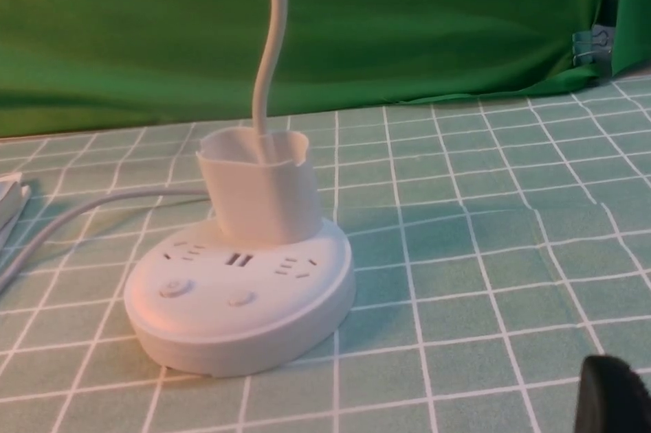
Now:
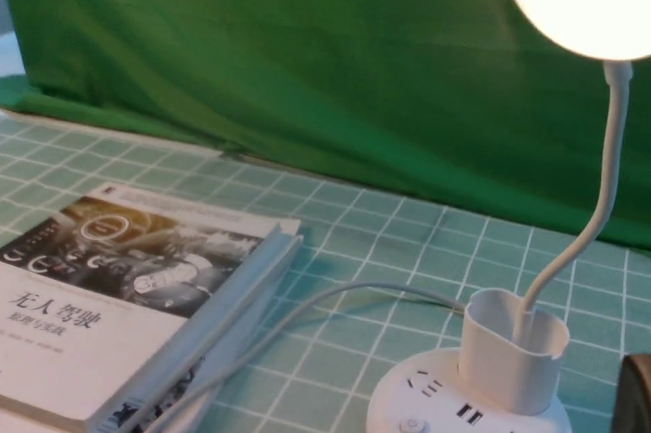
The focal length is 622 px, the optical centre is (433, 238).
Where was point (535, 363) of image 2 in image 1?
[282, 175]
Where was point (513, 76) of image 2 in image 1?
out of view
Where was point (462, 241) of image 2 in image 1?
hidden
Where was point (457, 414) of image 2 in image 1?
[226, 264]
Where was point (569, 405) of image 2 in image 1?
[351, 231]
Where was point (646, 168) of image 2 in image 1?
[370, 19]
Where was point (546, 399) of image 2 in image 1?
[315, 219]
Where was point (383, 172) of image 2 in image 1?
[109, 107]
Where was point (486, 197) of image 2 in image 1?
[230, 99]
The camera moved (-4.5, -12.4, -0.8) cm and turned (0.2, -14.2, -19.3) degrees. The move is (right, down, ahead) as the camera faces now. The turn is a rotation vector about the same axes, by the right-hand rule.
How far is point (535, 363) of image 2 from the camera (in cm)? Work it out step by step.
In image 1: (282, 175)
Lens distortion: small
Without the rotation = (282, 175) rotated by (-0.2, 14.2, 19.3) degrees = (464, 159)
Disparity in y = 159 - 363 = -204 px
Pixels from centre = 159 - 238 = -79 px
Depth = (focal length * move down - pixels from centre * move ahead) / disparity = (622 * (-12.4) - (-79) * (-0.8)) / (-204) = (-7712.8 - 63.2) / (-204) = -7776 / (-204) = 38.1 cm
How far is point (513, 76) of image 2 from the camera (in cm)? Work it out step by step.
In image 1: out of view, so can't triangulate
Estimated depth: about 58.5 cm
